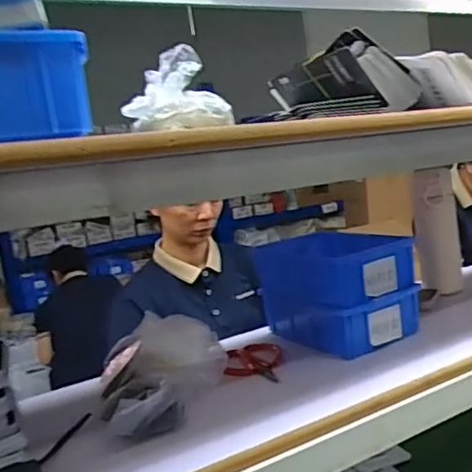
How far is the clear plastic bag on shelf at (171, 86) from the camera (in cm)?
44.7
